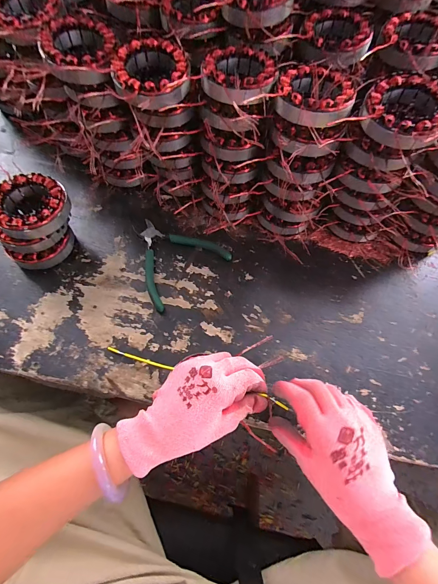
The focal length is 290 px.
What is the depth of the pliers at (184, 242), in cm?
42.9
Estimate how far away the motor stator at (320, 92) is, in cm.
32.4
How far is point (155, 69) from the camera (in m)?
0.321
